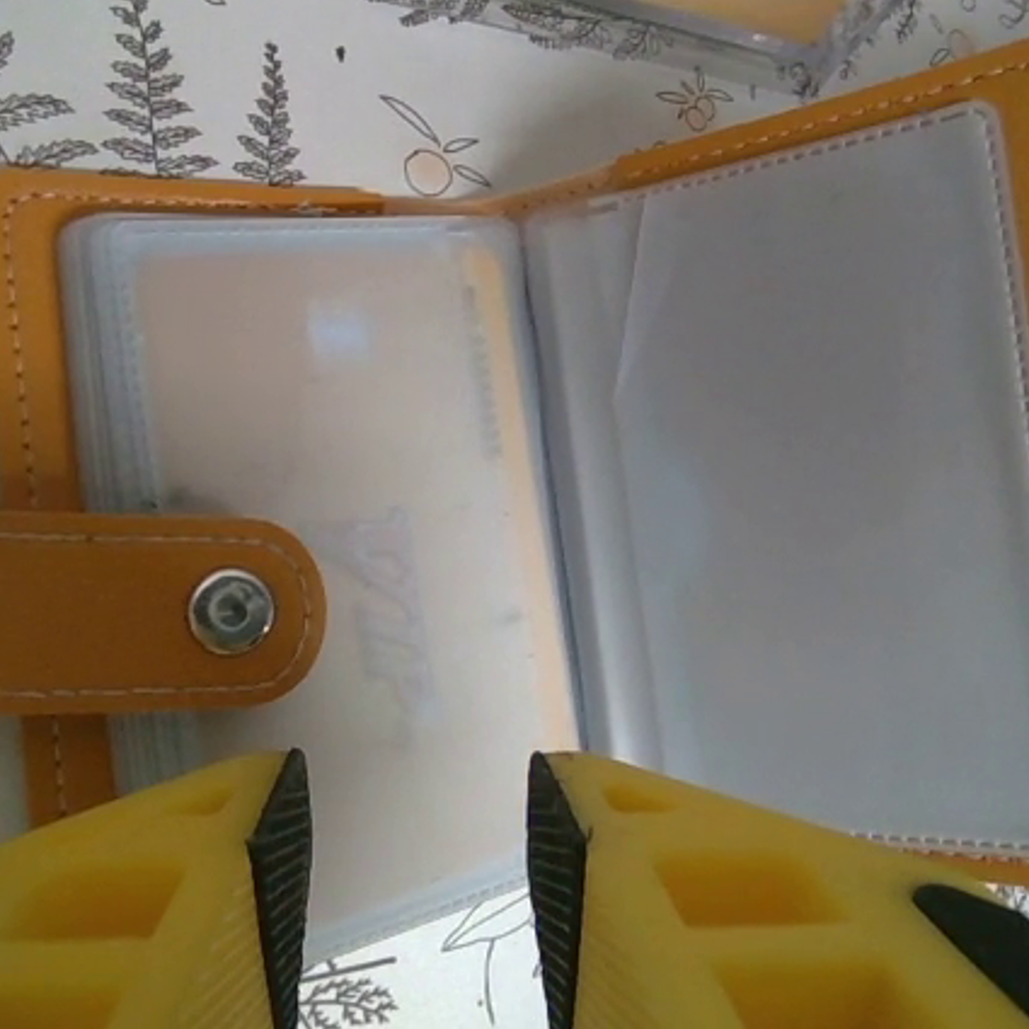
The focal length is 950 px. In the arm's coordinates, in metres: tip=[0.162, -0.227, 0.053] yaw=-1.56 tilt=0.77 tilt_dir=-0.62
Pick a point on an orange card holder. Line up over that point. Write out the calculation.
Orange card holder: at (32, 352)
Going straight down, the gripper lands at: (310, 756)
Error right in the image ≈ -0.033 m
Error up in the image ≈ 0.049 m
Image right, in the arm's axes = (cos(yaw), sin(yaw)) = (cos(-1.56), sin(-1.56)) = (0.011, -1.000)
Image up, in the arm's axes = (-sin(yaw), cos(yaw)) = (1.000, 0.011)
Move = error right * image right + error up * image up = -0.033 * (0.011, -1.000) + 0.049 * (1.000, 0.011) = (0.049, 0.034) m
Goal = tip + move = (0.162, -0.227) + (0.049, 0.034) = (0.211, -0.193) m
Distance to move = sqrt(0.049^2 + 0.034^2) = 0.060 m
Lined up before the move (within 0.02 m)? 0.060 >= 0.02, so no
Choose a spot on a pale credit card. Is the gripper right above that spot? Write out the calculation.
Pale credit card: at (323, 499)
Going straight down, the gripper lands at: (310, 756)
Error right in the image ≈ 0.002 m
Error up in the image ≈ 0.032 m
Image right, in the arm's axes = (cos(yaw), sin(yaw)) = (cos(-1.56), sin(-1.56)) = (0.011, -1.000)
Image up, in the arm's axes = (-sin(yaw), cos(yaw)) = (1.000, 0.011)
Move = error right * image right + error up * image up = 0.002 * (0.011, -1.000) + 0.032 * (1.000, 0.011) = (0.032, -0.002) m
Goal = tip + move = (0.162, -0.227) + (0.032, -0.002) = (0.194, -0.229) m
Distance to move = sqrt(0.032^2 + (-0.002)^2) = 0.032 m
Lined up (within 0.02 m)? 0.032 >= 0.02, so no
